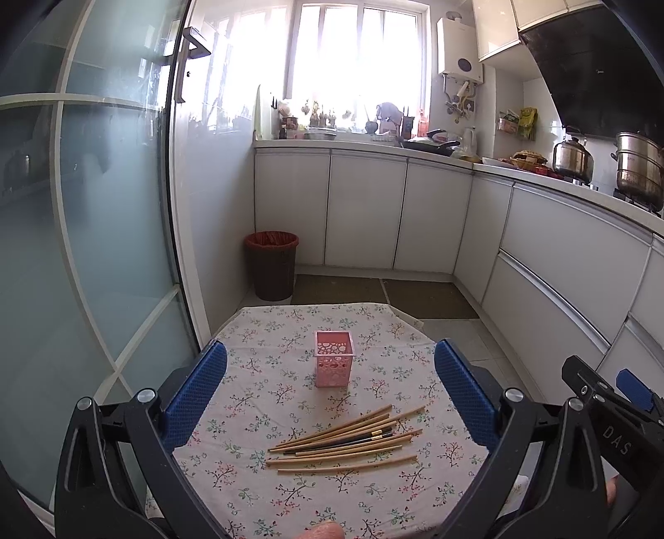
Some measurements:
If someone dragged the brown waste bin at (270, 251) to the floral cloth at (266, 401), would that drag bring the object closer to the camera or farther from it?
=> Closer.
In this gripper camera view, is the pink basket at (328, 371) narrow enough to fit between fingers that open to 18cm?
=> Yes.
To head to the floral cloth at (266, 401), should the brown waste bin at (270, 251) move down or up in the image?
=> Down.
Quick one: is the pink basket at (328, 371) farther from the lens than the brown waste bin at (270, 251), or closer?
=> Closer.
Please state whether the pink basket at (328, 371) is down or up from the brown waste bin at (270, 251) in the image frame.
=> Down.
